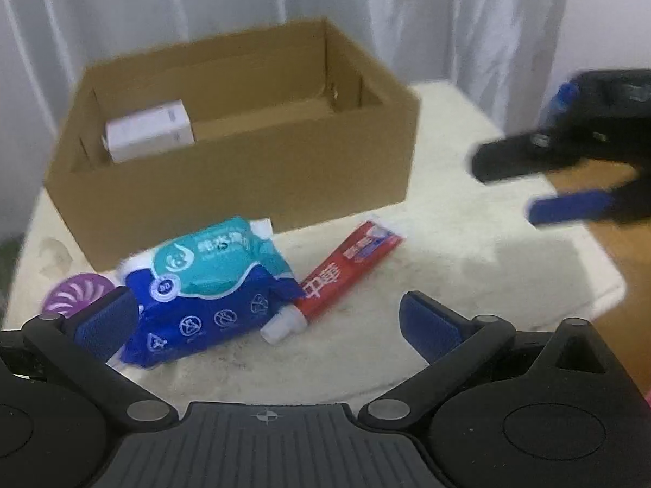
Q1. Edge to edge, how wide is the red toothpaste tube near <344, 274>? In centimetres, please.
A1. 2.8 centimetres

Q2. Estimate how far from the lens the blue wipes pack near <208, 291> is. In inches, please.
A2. 9.7 inches

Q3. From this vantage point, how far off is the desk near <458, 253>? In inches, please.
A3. 11.6 inches

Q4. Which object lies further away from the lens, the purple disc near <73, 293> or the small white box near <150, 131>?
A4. the small white box

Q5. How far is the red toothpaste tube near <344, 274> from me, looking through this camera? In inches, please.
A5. 11.1 inches

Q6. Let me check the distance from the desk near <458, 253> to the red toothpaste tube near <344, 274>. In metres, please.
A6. 0.096 metres

